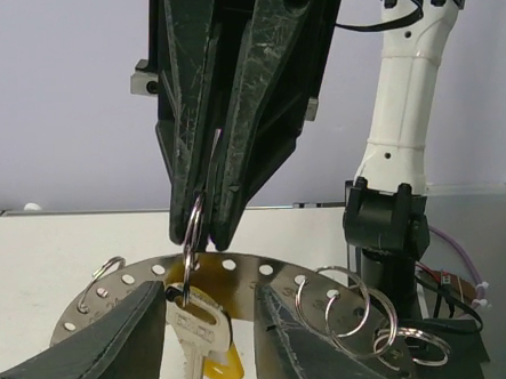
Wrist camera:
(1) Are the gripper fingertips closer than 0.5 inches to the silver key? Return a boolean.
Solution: False
